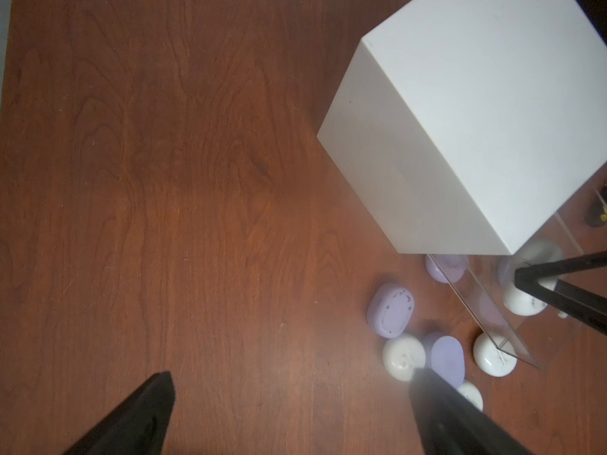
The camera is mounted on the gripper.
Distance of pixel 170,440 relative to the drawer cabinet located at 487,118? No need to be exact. 40 cm
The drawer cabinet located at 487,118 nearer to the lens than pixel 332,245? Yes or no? yes
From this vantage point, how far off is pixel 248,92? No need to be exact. 30 cm
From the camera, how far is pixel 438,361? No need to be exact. 29 cm
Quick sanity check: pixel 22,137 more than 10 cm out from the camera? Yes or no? yes
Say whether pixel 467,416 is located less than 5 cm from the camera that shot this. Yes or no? no
